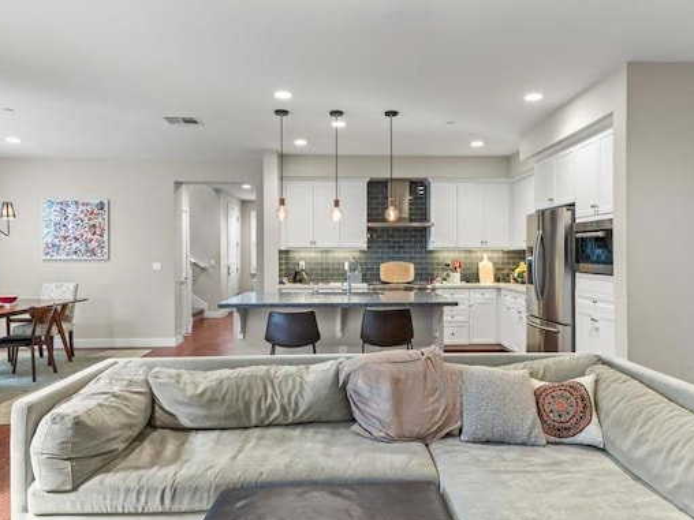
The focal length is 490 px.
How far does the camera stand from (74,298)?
6513 millimetres

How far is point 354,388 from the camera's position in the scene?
7.99 feet

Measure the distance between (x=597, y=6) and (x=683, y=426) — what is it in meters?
2.27

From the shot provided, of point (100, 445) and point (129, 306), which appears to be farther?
point (129, 306)

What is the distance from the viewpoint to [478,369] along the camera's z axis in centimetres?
248

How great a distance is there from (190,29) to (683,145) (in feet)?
11.6

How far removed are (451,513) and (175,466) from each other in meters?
1.10

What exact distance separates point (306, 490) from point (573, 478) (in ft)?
3.36

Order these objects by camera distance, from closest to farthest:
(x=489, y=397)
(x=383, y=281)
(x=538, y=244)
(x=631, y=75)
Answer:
1. (x=489, y=397)
2. (x=631, y=75)
3. (x=538, y=244)
4. (x=383, y=281)

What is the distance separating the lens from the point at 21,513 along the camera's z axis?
1970mm

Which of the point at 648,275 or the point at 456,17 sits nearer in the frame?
the point at 456,17

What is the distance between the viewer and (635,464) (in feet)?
6.36

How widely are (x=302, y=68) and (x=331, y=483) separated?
2.92 meters

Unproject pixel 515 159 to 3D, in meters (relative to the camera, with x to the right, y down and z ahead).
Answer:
(2.37, -1.42, 6.86)

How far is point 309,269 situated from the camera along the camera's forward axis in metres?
7.30

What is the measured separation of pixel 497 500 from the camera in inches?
68.3

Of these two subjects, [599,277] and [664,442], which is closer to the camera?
[664,442]

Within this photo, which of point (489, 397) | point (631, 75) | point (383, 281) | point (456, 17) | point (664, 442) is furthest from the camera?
point (383, 281)

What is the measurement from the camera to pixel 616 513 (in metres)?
1.63

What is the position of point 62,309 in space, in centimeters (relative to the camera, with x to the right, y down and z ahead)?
(-344, 59, 608)

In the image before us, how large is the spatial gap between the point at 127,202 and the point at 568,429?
6716 mm

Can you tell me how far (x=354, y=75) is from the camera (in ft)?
12.6

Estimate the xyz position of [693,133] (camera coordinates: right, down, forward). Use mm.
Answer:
(2563, -940, 3588)
